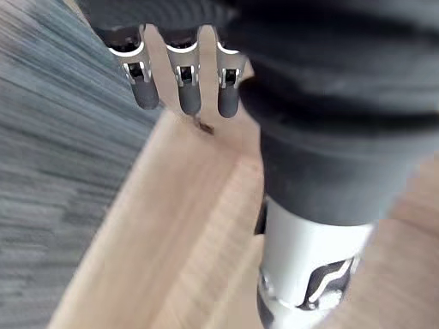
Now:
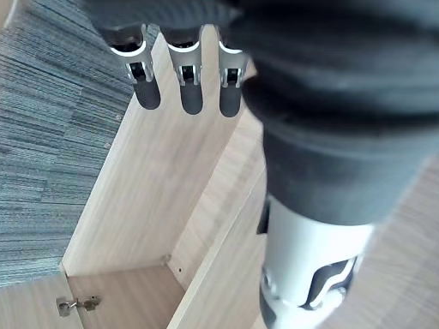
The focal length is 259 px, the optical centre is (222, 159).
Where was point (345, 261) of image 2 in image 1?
on the gripper
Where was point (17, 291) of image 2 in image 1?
out of view
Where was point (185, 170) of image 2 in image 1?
[167, 253]
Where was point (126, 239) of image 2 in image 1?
[104, 326]
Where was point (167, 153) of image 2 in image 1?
[151, 240]
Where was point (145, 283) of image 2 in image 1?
out of view
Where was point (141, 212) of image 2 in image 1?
[121, 298]
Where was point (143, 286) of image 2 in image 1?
out of view
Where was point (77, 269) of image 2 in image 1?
out of view
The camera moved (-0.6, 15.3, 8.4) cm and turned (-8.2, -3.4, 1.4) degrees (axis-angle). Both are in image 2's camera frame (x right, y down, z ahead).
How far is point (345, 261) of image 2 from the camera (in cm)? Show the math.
Match in image 1: it moves with the camera, so can't triangulate
Depth ≈ 6.3 cm
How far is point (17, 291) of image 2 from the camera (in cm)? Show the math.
Match in image 1: out of view, so can't triangulate
Depth ≈ 64.4 cm
